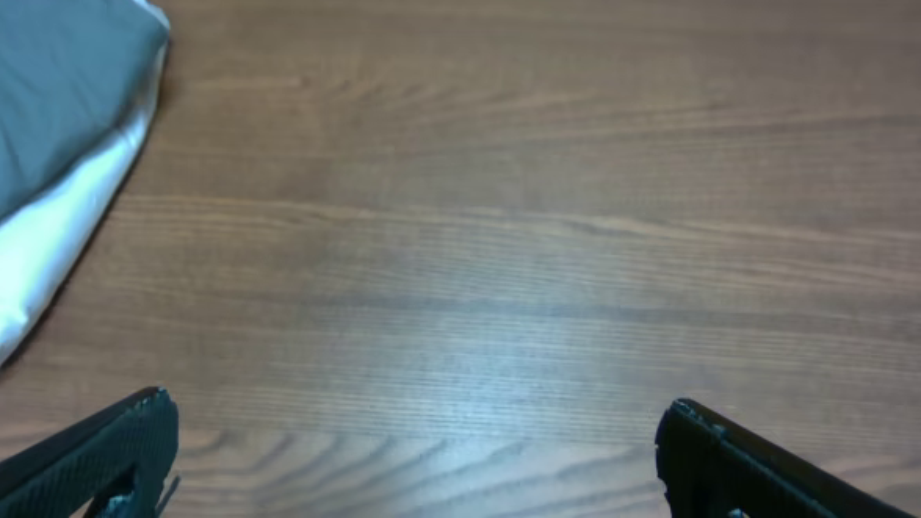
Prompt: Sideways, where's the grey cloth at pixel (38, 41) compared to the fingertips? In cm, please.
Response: 24.8 centimetres to the left

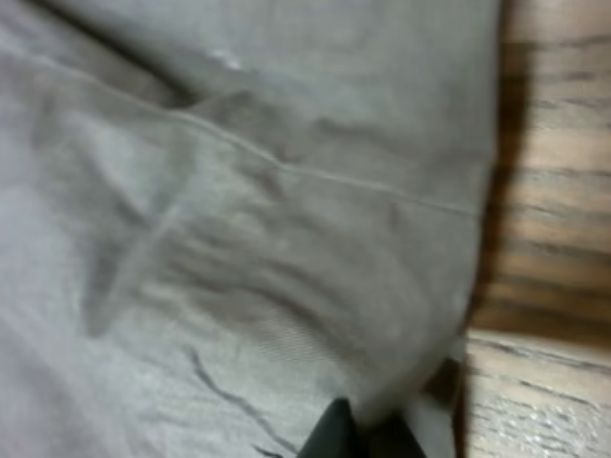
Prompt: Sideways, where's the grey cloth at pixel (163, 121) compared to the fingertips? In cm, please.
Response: 4.8 centimetres to the left

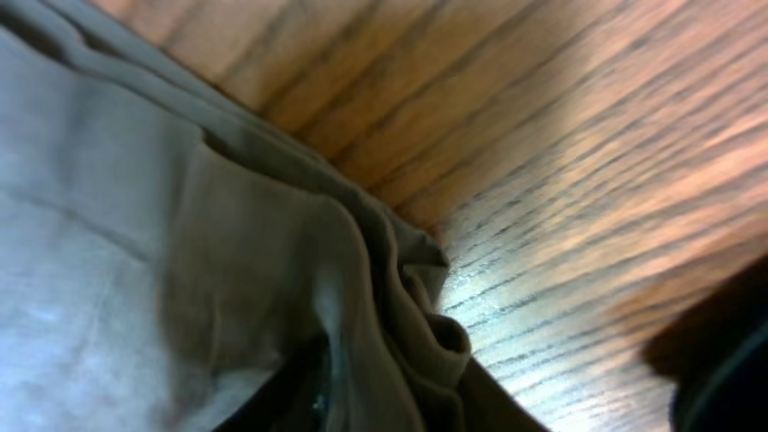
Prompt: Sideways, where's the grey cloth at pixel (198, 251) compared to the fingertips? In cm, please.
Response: 4.3 centimetres to the left

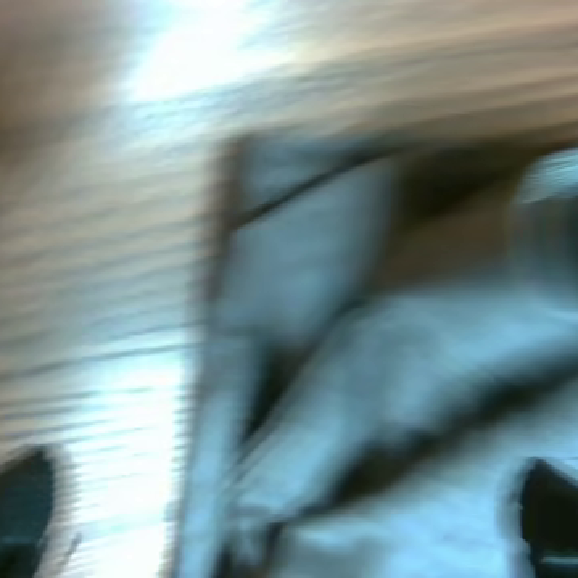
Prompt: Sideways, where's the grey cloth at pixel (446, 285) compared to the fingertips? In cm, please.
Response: 5.0 centimetres to the right

